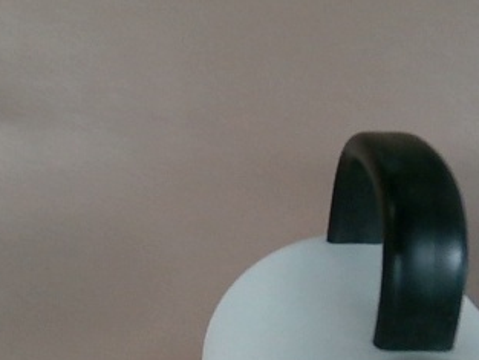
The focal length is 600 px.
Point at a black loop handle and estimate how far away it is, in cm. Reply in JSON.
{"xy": [395, 192], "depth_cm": 11.2}
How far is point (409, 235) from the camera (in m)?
0.11
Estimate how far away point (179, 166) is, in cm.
42.4
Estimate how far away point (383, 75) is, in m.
0.41
